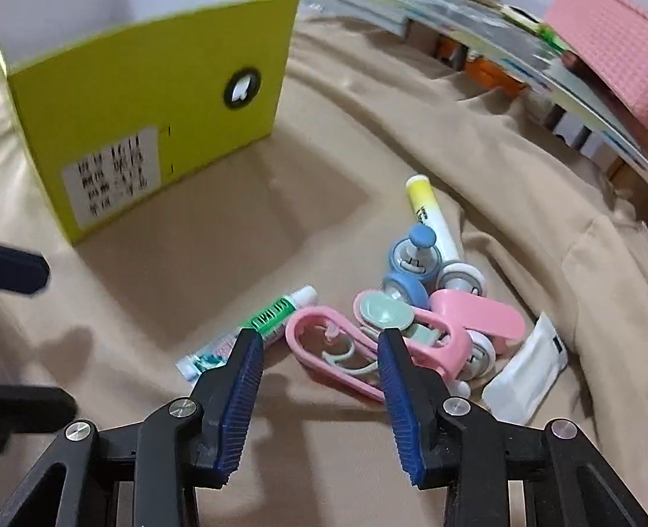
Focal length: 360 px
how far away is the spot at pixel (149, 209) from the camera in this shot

169 millimeters.

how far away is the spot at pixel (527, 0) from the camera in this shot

832 millimeters.

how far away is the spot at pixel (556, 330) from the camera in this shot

166 millimeters.

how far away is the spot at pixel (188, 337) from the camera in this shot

138 millimeters.

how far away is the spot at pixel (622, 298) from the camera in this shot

189 millimeters.

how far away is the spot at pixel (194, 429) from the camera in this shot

73 millimeters.

